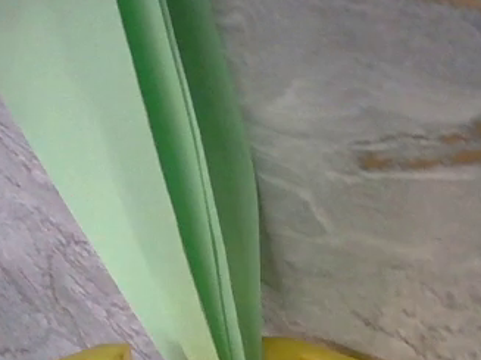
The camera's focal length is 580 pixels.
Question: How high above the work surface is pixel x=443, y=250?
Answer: It's 0.0 cm up.

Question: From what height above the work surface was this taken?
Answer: The camera is at 6.3 cm.

